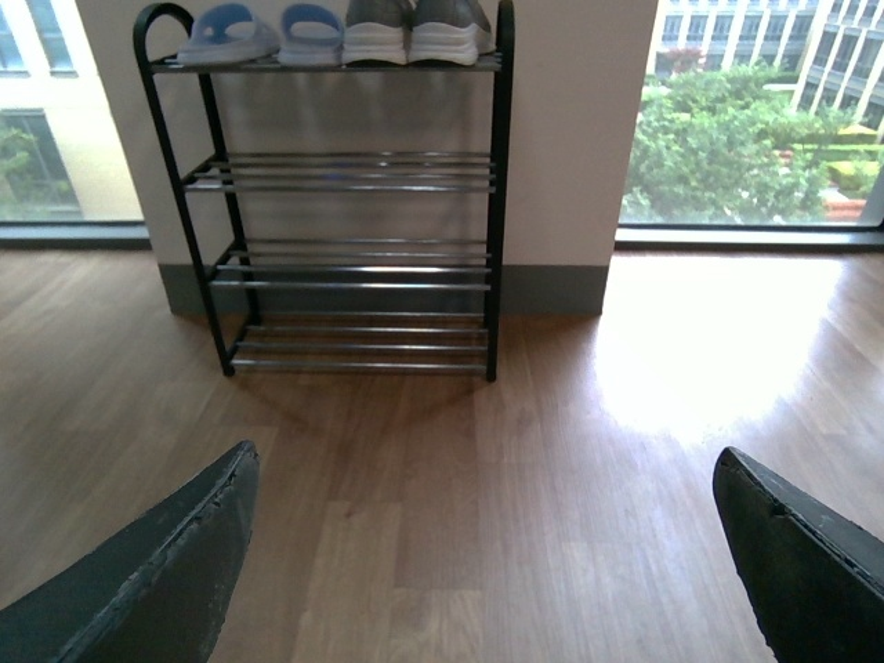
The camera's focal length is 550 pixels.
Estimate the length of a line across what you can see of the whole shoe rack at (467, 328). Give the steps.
True span ≈ 49.1 cm
Opposite edges: (173, 190), (506, 190)
Span in pixels = 506 − 173 = 333 px
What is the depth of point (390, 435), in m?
0.84
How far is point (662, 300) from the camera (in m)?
1.18
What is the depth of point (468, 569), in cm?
65.1
